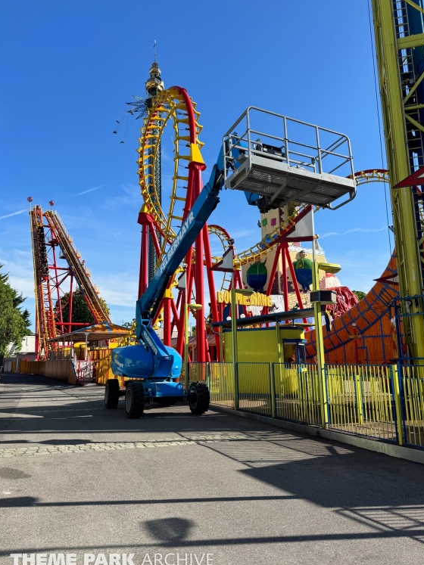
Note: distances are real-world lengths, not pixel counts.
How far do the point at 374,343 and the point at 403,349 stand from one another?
53.6ft

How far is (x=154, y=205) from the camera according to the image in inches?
983

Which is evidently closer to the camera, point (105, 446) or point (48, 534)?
point (48, 534)

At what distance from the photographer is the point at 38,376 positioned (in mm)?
44965

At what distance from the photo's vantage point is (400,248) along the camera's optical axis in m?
12.1

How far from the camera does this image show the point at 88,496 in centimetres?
542

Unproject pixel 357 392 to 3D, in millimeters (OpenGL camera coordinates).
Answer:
(2818, -2134, -8879)

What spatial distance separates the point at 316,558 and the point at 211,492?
6.84ft

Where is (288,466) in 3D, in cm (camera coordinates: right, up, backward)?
(115, -274, -686)

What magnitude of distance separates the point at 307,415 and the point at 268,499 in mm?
5077

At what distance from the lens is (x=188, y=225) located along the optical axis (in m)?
11.7

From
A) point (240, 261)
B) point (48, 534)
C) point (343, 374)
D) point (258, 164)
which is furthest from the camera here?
point (240, 261)

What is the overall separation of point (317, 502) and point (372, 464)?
7.48ft

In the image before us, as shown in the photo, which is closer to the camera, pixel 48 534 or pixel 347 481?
pixel 48 534

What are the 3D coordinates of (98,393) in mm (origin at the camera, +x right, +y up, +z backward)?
(-5218, -5124, -21177)

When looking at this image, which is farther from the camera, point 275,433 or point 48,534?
point 275,433

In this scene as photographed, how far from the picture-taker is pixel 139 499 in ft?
17.3

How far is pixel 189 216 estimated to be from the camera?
1167cm

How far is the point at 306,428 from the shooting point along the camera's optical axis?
9.70 metres

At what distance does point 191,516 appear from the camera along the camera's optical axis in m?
4.69

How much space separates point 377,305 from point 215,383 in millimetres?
12793

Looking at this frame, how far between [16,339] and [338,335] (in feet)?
92.3

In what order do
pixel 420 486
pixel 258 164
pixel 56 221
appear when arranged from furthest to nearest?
pixel 56 221 > pixel 258 164 > pixel 420 486
